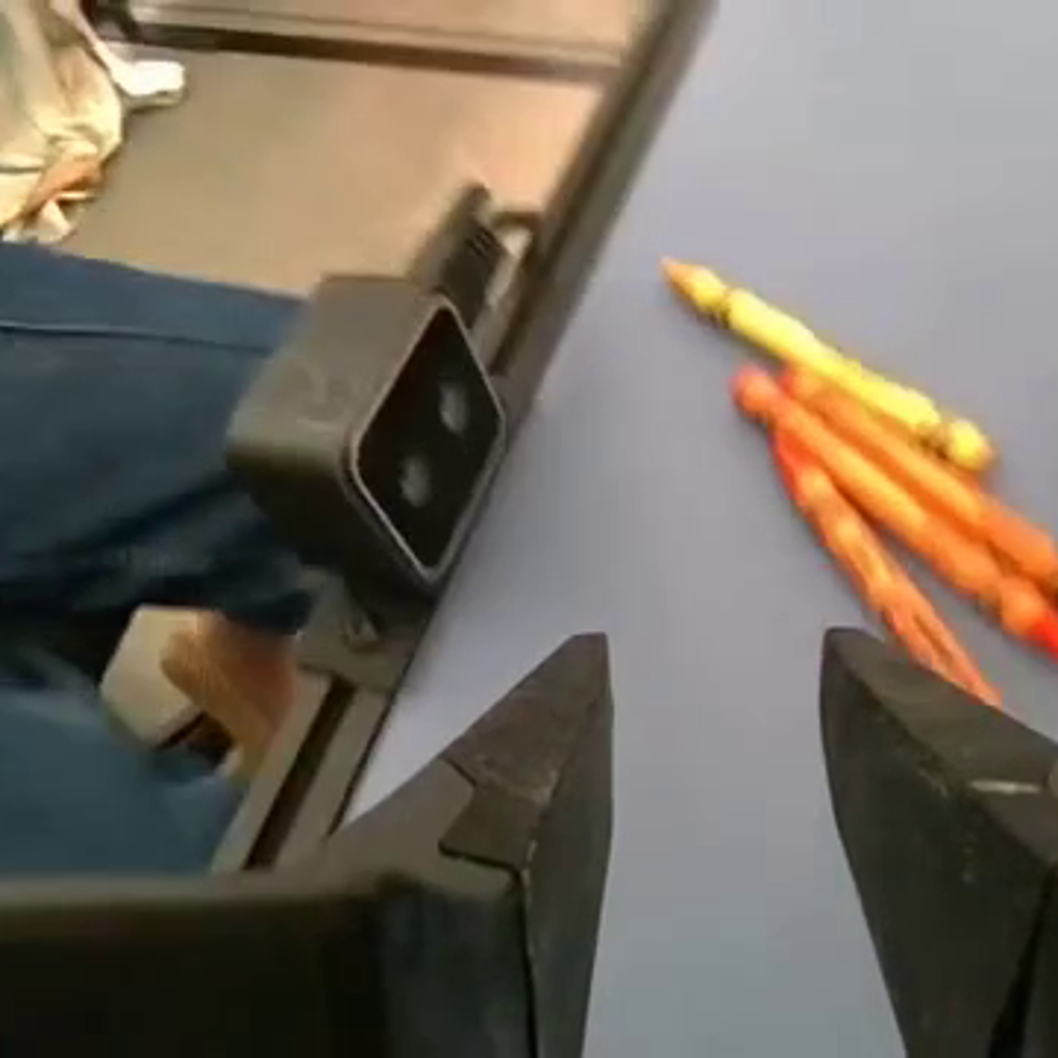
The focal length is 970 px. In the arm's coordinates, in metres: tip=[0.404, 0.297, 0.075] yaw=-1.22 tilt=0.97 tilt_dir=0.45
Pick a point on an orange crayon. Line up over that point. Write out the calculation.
Orange crayon: at (956, 556)
Going straight down, the gripper lands at: (747, 871)
Offset right in the image ≈ 0.045 m
Offset up in the image ≈ 0.056 m
Image right, in the arm's axes = (cos(yaw), sin(yaw)) = (cos(-1.22), sin(-1.22)) = (0.344, -0.939)
Image up, in the arm's axes = (-sin(yaw), cos(yaw)) = (0.939, 0.344)
Move = offset right * image right + offset up * image up = 0.045 * (0.344, -0.939) + 0.056 * (0.939, 0.344) = (0.068, -0.023) m
Goal = tip + move = (0.404, 0.297) + (0.068, -0.023) = (0.472, 0.274) m
Distance to move = sqrt(0.068^2 + (-0.023)^2) = 0.072 m
Already lined up (within 0.02 m)? 0.072 >= 0.02, so no
